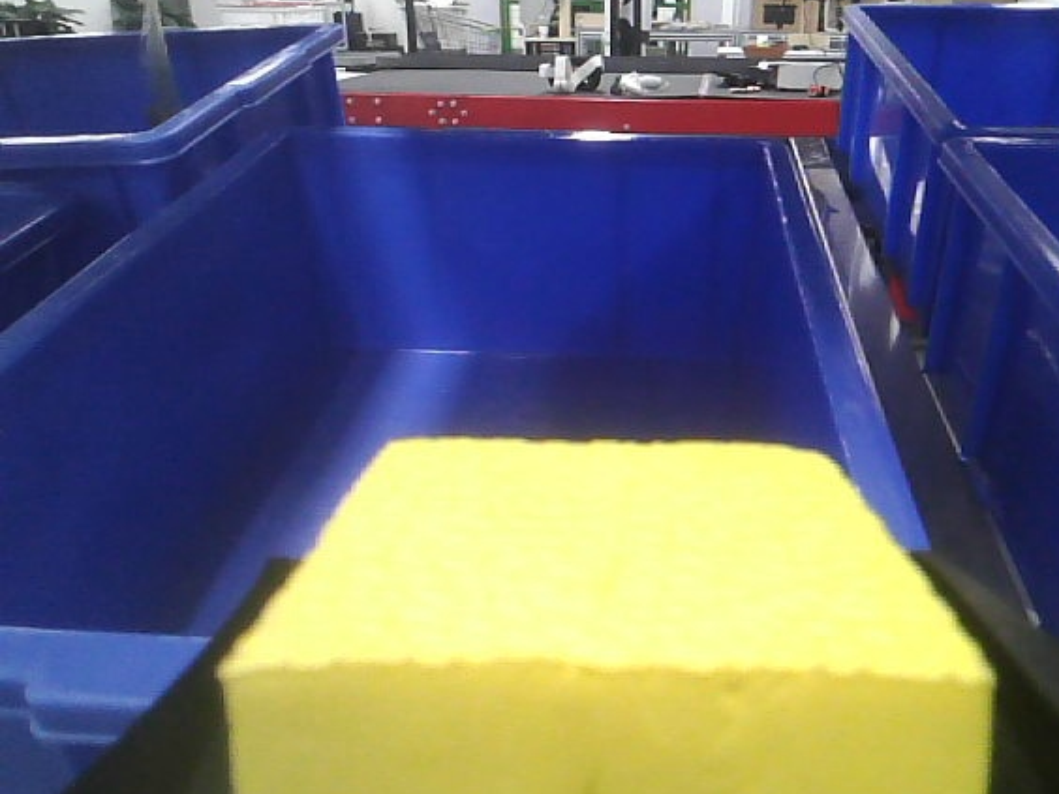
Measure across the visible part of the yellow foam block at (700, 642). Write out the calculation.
Real size: about 5.7 cm
Opposite edges: (239, 642), (971, 642)
Size in the image = 971 - 239 = 732 px
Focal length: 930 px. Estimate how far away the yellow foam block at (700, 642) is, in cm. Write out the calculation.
Depth = focal length * real size / size in the image = 930 * 5.7 / 732 = 7.2 cm
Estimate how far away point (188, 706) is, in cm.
8.6
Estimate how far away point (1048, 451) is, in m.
0.453
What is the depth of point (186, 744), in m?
0.082
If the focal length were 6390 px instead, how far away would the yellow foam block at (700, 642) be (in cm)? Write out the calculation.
Depth = focal length * real size / size in the image = 6390 * 5.7 / 732 = 49.8 cm
